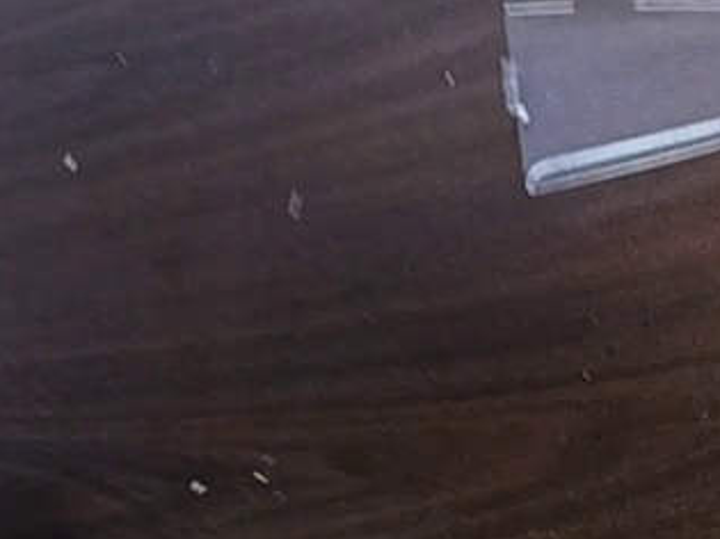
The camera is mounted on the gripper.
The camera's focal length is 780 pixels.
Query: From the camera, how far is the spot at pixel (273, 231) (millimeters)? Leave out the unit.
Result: 264
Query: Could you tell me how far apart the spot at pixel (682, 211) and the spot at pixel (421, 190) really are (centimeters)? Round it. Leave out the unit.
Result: 8
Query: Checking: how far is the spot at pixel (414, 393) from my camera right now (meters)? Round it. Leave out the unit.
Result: 0.23
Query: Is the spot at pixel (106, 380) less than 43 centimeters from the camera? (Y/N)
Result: Y.
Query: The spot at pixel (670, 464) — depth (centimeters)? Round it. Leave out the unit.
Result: 20
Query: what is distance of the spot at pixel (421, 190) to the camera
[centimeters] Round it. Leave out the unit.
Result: 25
